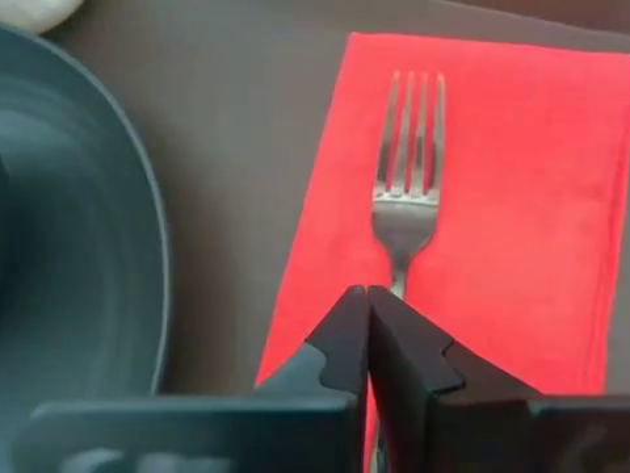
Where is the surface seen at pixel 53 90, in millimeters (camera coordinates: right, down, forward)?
(-110, -61, 182)

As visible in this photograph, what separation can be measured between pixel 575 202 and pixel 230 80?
14.9cm

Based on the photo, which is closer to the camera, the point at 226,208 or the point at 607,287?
the point at 607,287

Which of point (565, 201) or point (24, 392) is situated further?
point (24, 392)

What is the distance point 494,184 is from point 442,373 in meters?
0.099

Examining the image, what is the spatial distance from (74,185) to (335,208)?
0.369ft

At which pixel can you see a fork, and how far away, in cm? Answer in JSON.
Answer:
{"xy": [407, 197], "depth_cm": 14.1}

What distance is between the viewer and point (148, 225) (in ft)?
0.526

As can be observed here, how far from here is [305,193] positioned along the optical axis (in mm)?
177

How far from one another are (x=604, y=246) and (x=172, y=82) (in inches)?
7.40

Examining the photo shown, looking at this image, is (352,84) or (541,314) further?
(352,84)

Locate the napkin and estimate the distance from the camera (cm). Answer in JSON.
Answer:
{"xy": [532, 197], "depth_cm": 14.0}

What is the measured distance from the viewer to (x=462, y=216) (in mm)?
142

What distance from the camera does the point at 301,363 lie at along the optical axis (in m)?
0.066

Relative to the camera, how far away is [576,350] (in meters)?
0.127

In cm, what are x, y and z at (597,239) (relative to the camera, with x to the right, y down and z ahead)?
(9.2, 0.1, 13.4)

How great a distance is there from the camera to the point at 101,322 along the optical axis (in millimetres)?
170

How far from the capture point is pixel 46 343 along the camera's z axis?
17.3cm

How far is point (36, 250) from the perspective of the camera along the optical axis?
0.182m
